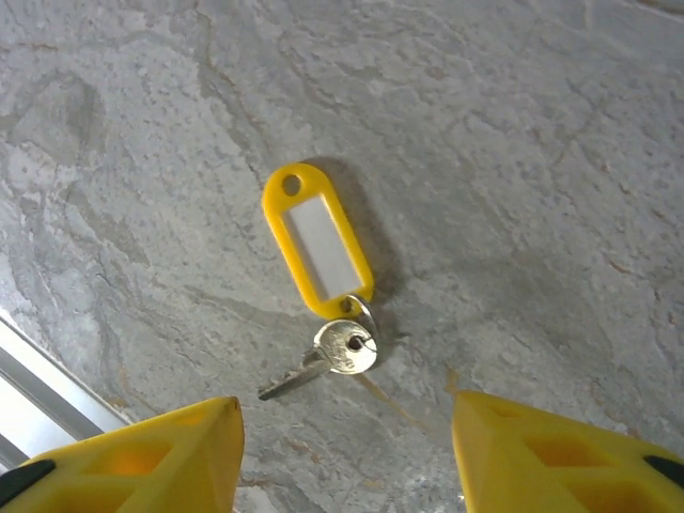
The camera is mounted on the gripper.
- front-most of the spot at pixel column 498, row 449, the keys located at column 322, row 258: the spot at pixel column 498, row 449
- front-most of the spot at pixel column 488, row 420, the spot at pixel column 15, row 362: the spot at pixel column 488, row 420
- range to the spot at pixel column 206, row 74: 125mm
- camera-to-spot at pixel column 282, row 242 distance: 124mm
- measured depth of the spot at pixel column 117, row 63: 129mm
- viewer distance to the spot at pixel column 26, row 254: 143mm
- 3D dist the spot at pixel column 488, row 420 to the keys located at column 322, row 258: 66mm
